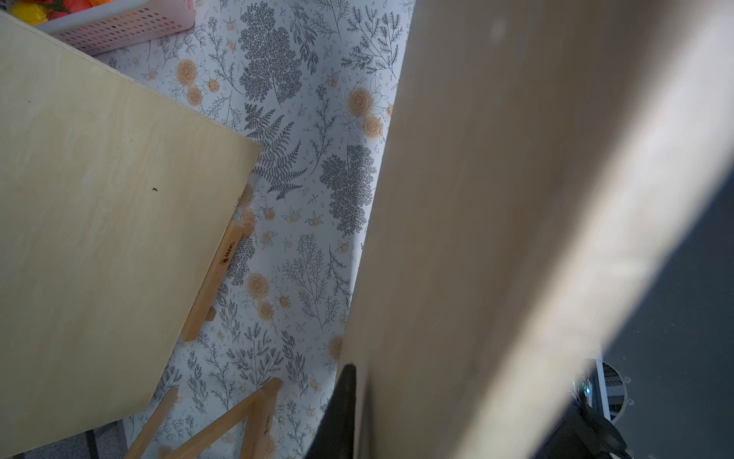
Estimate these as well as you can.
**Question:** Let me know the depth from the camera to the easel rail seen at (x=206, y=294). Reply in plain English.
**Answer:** The depth of the easel rail seen at (x=206, y=294) is 39.1 centimetres.

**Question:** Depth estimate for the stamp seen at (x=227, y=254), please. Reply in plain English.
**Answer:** The camera sees the stamp seen at (x=227, y=254) at a depth of 38.7 centimetres.

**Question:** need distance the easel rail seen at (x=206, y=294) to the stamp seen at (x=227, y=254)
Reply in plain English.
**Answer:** The segment joining the easel rail seen at (x=206, y=294) and the stamp seen at (x=227, y=254) has a length of 6.7 centimetres.

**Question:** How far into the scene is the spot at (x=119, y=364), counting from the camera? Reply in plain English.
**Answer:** From the lens, the spot at (x=119, y=364) is about 34.6 centimetres away.

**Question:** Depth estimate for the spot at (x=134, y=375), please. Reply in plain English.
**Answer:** The camera is separated from the spot at (x=134, y=375) by 36.9 centimetres.

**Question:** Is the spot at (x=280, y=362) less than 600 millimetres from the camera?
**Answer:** Yes

